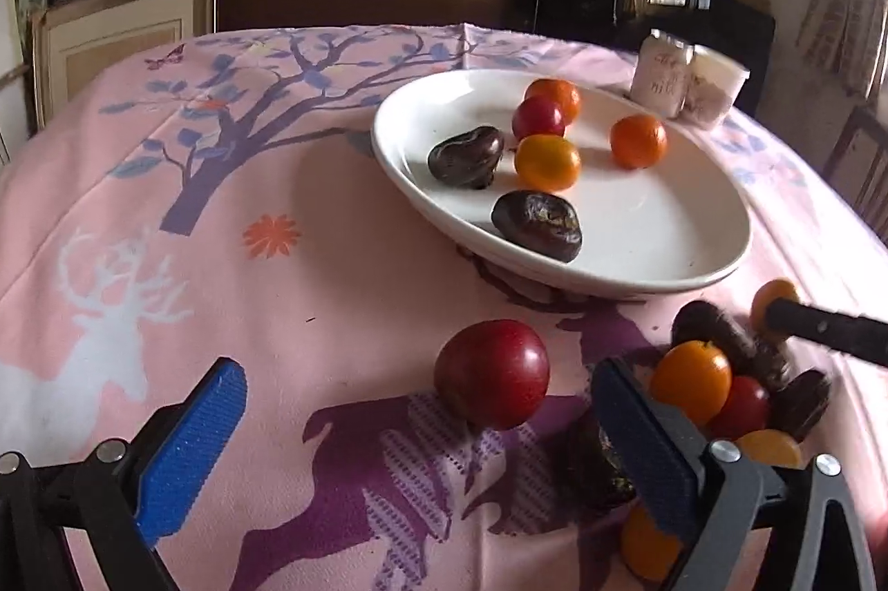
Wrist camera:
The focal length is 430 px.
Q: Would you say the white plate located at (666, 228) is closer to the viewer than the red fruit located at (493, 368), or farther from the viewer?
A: farther
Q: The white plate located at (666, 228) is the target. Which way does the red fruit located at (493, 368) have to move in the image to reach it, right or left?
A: right
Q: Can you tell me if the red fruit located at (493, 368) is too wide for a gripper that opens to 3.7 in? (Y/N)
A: N
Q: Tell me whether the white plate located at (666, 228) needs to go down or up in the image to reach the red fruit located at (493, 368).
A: down
